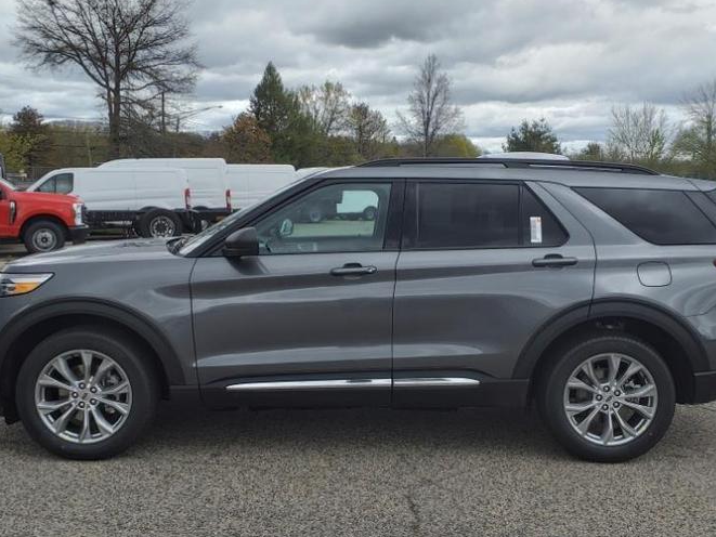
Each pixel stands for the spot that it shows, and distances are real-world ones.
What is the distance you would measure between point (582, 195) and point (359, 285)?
1380 millimetres

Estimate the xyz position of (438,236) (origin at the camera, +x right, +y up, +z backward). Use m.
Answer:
(0.45, 0.18, -4.23)

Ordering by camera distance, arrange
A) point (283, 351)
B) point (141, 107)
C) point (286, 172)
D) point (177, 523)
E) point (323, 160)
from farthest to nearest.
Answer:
point (323, 160) → point (141, 107) → point (286, 172) → point (283, 351) → point (177, 523)

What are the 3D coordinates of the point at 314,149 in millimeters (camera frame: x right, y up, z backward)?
(-4229, 11615, -74506)

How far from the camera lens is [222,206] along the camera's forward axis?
2345 centimetres

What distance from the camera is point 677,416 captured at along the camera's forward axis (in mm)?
5088

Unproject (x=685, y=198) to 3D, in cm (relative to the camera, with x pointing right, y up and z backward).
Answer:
(189, 40, -434)

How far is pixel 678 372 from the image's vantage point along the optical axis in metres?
4.25

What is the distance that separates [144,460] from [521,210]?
2.53m

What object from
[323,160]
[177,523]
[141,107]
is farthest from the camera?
[323,160]

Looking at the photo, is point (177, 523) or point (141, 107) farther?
point (141, 107)

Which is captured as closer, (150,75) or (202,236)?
(202,236)

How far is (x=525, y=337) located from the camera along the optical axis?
4076 mm

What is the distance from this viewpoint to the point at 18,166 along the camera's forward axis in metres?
56.9

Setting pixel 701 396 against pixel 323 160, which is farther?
pixel 323 160

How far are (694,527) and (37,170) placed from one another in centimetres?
5050

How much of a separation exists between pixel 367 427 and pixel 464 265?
1357 mm

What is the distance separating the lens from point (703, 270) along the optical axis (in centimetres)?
415

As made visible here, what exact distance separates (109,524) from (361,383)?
1.41 metres

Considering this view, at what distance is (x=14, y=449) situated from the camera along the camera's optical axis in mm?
4433

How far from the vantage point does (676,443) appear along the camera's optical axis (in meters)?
4.55

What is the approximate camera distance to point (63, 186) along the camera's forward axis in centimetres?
2071

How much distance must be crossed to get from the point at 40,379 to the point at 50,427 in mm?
269
